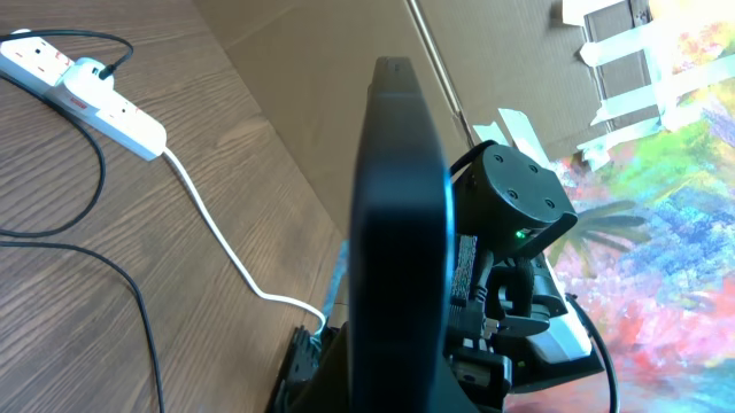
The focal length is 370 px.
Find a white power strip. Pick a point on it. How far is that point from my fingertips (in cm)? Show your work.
Where the fingertips would meet: pixel (364, 339), depth ≈ 9.5 cm
White power strip: pixel (60, 78), depth ≈ 44.8 cm
Forward = object depth - fingertip depth = 44.8 - 9.5 = 35.3 cm
Right of the fingertips ≈ -37.3 cm
Down from the fingertips ≈ -19.0 cm
Straight-line distance = sqrt(forward^2 + right^2 + down^2) = sqrt(35.3^2 + (-37.3)^2 + (-19.0)^2) = 54.8 cm
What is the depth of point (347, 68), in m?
0.877
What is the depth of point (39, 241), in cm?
39.7
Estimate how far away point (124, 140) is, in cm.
52.7
